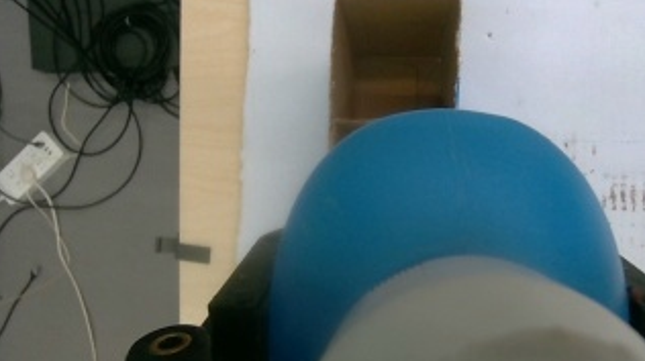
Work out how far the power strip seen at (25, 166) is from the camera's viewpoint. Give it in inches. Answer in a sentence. The z-distance from the camera to the power strip seen at (25, 166) is 51.5in.
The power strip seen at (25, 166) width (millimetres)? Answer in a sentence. The width across the power strip seen at (25, 166) works out to 113mm.
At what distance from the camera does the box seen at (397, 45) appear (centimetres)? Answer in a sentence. Relative to the camera, the box seen at (397, 45) sits at a depth of 46.1cm.
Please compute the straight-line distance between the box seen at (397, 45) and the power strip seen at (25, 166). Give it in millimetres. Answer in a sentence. Taking depth into account, the box seen at (397, 45) and the power strip seen at (25, 166) are 1369mm apart.
